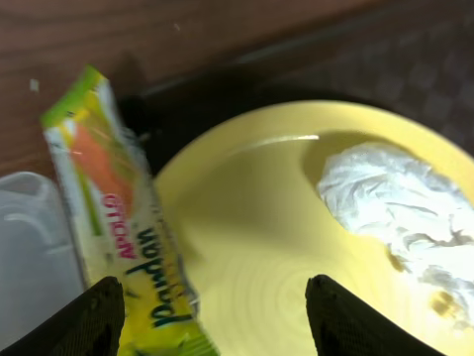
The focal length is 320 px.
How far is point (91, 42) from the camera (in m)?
0.198
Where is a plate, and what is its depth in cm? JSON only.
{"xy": [263, 238], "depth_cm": 16.4}
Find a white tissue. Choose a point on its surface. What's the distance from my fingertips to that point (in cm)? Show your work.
Where the fingertips would meet: at (209, 293), depth ≈ 9.5 cm
White tissue: at (391, 199), depth ≈ 14.5 cm
Forward = object depth - fingertip depth = 14.5 - 9.5 = 5.0 cm
Right of the fingertips ≈ 8.2 cm
Down from the fingertips ≈ -2.4 cm
Straight-line distance = sqrt(forward^2 + right^2 + down^2) = sqrt(5.0^2 + 8.2^2 + (-2.4)^2) = 9.9 cm
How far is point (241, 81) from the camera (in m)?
0.180
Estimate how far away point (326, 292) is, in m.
0.083
